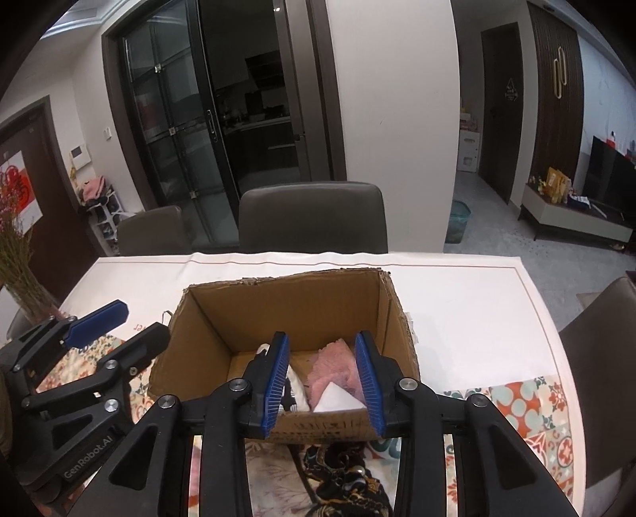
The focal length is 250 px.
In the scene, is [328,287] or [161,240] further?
[161,240]

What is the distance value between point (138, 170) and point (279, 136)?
198.3 centimetres

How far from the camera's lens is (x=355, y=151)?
3.663ft

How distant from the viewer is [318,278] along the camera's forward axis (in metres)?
0.257

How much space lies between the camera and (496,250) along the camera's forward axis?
153.9 cm

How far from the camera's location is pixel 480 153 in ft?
8.214

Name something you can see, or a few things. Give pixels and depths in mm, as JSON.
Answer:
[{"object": "dark floral cloth", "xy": [346, 477], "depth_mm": 181}, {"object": "open cardboard box", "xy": [278, 306], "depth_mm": 283}, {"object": "pink fluffy cloth", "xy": [338, 370], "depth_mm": 282}, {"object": "white tag", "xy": [338, 398], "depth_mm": 242}]

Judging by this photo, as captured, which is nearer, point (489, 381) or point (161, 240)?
point (489, 381)

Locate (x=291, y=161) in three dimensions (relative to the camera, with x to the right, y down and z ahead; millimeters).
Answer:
(-404, -1511, 3041)

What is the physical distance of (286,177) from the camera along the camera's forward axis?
114.12 inches

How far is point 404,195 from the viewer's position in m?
1.232

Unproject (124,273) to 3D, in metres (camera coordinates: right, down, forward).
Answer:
(-0.624, -0.001, 0.590)

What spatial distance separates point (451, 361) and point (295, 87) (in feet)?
4.864

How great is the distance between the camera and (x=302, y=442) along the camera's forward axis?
0.223 m

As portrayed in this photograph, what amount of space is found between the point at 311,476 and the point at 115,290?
2.332 ft

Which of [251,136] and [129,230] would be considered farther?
[251,136]

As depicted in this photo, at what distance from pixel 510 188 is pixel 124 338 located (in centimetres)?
309.8

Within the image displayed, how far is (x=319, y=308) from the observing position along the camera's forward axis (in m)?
0.286
